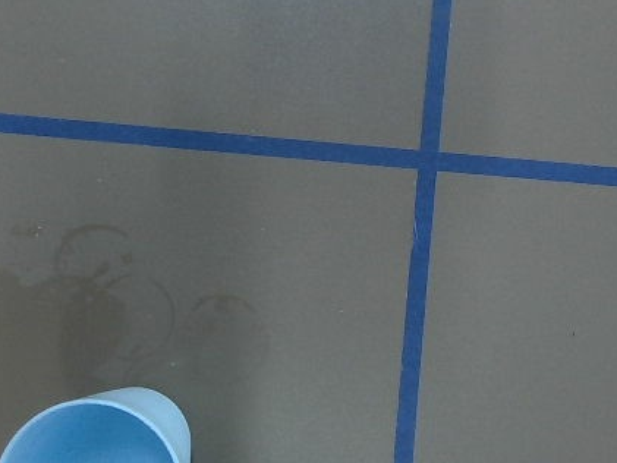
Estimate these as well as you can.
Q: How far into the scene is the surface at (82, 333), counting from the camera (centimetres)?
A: 34.9 cm
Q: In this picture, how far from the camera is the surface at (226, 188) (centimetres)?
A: 35.3 cm
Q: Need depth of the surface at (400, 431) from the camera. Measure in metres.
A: 0.352 m
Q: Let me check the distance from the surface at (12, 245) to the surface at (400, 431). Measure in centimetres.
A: 22.4 cm
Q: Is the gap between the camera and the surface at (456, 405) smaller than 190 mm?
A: no
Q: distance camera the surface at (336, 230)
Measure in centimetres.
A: 35.4 cm
